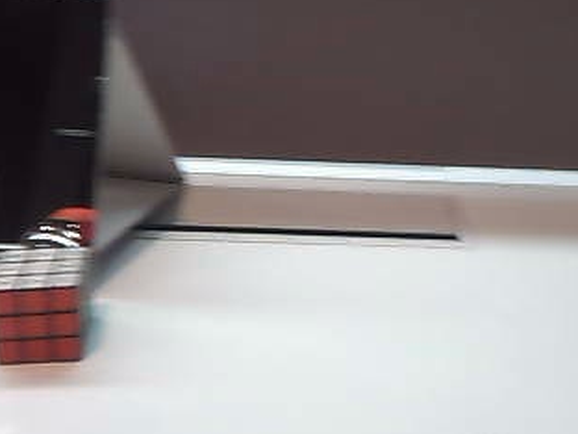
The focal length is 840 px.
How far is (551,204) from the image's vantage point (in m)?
0.858

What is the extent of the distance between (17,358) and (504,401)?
1.084 ft

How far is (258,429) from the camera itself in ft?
1.784

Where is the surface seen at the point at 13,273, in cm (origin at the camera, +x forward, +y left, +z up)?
(59.6, 18.6, -3.7)

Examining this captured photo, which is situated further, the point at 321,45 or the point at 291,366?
the point at 321,45

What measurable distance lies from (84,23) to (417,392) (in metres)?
0.366

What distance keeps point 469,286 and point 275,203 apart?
0.750 feet

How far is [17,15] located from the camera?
2.147ft

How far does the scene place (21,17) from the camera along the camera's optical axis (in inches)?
25.75

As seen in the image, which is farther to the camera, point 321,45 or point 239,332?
point 321,45

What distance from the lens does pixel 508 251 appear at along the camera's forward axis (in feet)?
2.501

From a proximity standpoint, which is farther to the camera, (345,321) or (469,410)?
(345,321)

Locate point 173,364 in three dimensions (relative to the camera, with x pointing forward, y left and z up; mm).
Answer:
(603, 79, -101)

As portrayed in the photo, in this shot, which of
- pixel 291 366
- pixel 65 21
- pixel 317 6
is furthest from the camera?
pixel 317 6

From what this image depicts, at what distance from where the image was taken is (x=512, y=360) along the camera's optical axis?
61.0 centimetres

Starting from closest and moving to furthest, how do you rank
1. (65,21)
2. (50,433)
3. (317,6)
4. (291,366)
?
1. (50,433)
2. (291,366)
3. (65,21)
4. (317,6)

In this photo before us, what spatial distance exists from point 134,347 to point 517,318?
293 mm

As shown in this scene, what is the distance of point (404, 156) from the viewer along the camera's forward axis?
884 mm

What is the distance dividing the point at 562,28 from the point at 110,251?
0.481m

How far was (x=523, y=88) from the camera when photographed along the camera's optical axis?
2.766ft

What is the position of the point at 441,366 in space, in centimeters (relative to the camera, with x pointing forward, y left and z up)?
(60.5, -10.9, -10.6)

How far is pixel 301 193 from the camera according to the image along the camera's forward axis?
2.841 feet

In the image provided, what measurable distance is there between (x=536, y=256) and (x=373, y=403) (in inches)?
10.57
